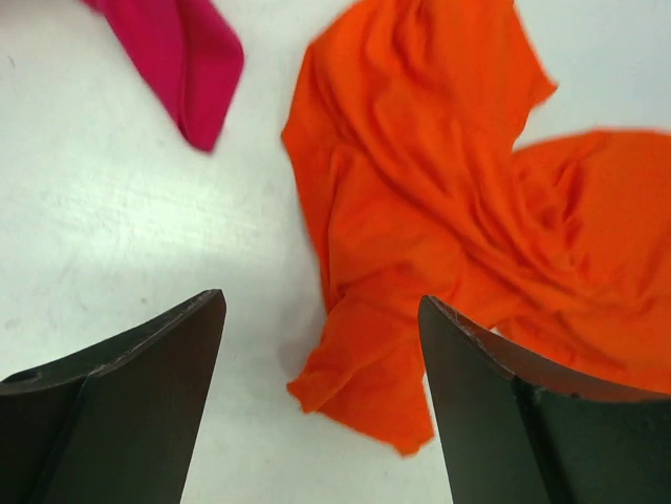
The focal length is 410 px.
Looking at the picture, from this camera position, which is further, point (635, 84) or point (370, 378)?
point (635, 84)

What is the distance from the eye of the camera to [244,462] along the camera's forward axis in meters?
0.271

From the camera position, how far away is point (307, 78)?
0.278 metres

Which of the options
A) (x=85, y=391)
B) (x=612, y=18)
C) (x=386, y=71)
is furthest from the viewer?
(x=612, y=18)

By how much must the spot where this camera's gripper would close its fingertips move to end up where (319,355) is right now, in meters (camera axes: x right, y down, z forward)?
(-0.004, 0.043, 0.102)

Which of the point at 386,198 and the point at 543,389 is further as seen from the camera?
the point at 386,198

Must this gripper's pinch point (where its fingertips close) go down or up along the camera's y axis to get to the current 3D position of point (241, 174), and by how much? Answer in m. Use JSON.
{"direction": "up", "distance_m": 0.071}

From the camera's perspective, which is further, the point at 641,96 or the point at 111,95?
the point at 641,96

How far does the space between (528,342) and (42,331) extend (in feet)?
1.084

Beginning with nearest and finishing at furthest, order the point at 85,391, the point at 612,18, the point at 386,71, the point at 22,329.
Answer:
the point at 85,391 < the point at 22,329 < the point at 386,71 < the point at 612,18

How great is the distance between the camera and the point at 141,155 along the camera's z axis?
0.835ft

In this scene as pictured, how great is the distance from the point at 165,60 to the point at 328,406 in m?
0.229

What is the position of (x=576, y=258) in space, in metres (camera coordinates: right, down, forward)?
(0.197, 0.002, 0.331)

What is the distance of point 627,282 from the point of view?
13.42 inches

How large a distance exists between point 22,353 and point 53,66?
17.0cm

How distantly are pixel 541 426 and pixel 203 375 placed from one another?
3.91 inches

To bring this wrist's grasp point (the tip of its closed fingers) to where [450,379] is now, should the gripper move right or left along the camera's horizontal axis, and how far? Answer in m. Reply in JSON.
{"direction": "right", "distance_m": 0.036}

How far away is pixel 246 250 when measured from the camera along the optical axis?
0.272 meters

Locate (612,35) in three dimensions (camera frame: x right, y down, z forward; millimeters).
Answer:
(240, -190, 350)

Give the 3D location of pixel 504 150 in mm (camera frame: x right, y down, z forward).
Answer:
(130, -80, 311)

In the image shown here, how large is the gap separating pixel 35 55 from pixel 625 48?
17.64 inches

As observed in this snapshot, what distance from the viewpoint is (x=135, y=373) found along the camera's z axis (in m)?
0.085

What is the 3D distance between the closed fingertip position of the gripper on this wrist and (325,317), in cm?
13.9

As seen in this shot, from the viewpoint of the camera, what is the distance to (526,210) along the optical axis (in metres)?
0.310

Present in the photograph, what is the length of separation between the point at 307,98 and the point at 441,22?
0.372 feet

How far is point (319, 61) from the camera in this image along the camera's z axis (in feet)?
0.891

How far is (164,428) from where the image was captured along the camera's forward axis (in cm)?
10.0
